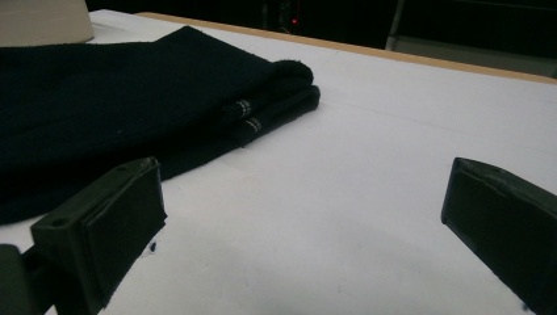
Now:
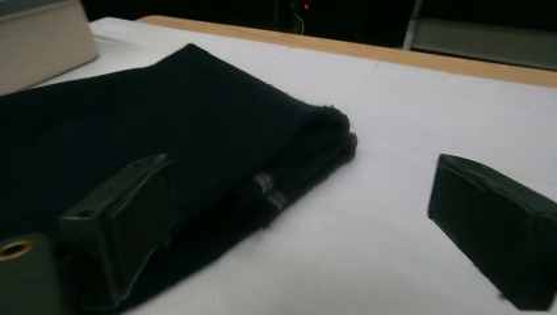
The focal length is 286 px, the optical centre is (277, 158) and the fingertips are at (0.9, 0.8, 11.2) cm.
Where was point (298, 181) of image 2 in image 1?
[272, 112]
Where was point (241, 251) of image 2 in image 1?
[226, 159]
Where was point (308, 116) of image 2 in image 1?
[280, 63]
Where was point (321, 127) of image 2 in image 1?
[290, 76]
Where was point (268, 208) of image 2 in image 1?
[247, 127]
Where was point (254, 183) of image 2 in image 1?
[237, 104]
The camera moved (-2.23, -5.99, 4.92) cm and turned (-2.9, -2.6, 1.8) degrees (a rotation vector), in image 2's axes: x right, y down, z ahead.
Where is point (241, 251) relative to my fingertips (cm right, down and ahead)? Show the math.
Match in image 1: (226, 159)
Lens distortion: small
Corrected for the turn = (226, 159) rotated by (2.9, 2.6, -1.8) degrees = (239, 146)
Parallax in y = 146 - 251 = -105 px
Pixels from centre = 146 - 158 = -12 px
Depth = (focal length · move down - pixels from centre · move ahead) / parallax = (286 · (-5.99) - (-12) · 4.92) / (-105) = (-1713.14 - (-59.04)) / (-105) = -1654.1 / (-105) = 15.8 cm
Right of the camera = (x - centre x) · depth / focal length = (241 - 277) · 15.8 / 286 = -2.0 cm
Down from the camera = (y - centre y) · depth / focal length = (251 - 158) · 15.8 / 286 = 5.1 cm
Offset = (right, down, depth) - fingertips = (-2.0, 5.1, 15.8) - (0.9, 0.8, 11.2) = (-2.9, 4.3, 4.6) cm
Between the fingers? no
